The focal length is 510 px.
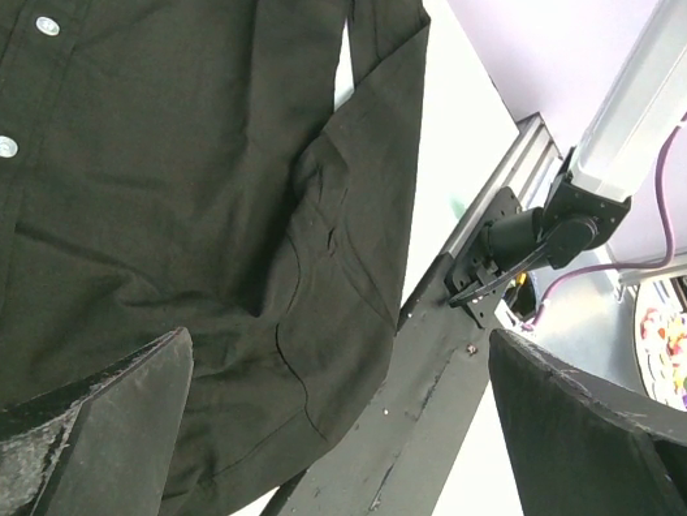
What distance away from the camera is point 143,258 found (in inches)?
11.69

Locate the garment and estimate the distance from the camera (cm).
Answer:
(158, 160), 32.0 cm

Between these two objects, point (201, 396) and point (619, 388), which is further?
point (201, 396)

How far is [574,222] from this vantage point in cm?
44.2

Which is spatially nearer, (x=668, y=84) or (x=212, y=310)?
(x=212, y=310)

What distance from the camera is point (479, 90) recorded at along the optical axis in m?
0.66

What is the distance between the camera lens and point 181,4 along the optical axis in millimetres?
367

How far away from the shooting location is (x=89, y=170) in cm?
29.0

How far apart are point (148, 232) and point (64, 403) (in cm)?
22.4

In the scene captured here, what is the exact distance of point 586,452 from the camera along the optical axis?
8.8cm

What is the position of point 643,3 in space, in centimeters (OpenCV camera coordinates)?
(36.1, -30.5, 61.8)

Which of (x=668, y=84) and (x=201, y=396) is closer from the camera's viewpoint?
(x=201, y=396)

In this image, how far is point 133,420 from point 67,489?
0.03 metres

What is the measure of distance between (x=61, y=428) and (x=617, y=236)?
86.5 cm

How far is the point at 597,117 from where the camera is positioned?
16.19 inches

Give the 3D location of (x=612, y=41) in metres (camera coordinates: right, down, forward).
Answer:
(0.345, -0.278, 0.659)

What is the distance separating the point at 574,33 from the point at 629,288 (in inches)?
16.12

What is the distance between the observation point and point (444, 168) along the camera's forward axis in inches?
21.85
